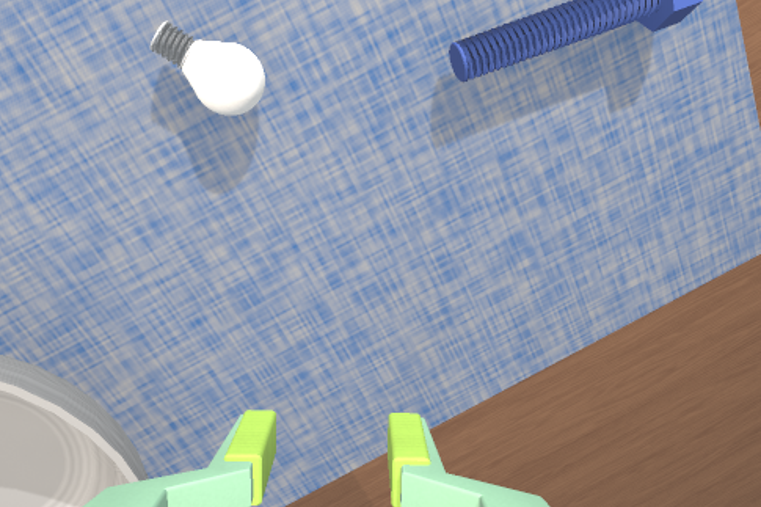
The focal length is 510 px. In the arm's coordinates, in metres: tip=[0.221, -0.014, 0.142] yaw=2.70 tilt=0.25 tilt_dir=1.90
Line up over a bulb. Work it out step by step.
Bulb: at (214, 69)
Spot straight below the gripper: (307, 289)
Gap right in the image ≈ -0.031 m
Gap up in the image ≈ 0.094 m
Image right, in the arm's axes = (cos(yaw), sin(yaw)) = (cos(2.70), sin(2.70)) = (-0.904, 0.427)
Image up, in the arm's axes = (-sin(yaw), cos(yaw)) = (-0.427, -0.904)
Move = gap right × image right + gap up × image up = -0.031 × (-0.904, 0.427) + 0.094 × (-0.427, -0.904) = (-0.012, -0.098) m
New position = tip + move = (0.221, -0.014) + (-0.012, -0.098) = (0.209, -0.112) m
Distance to move = √((-0.012)² + (-0.098)²) = 0.099 m
Lined up before the move (within 0.02 m)? 0.099 ≥ 0.02, so no
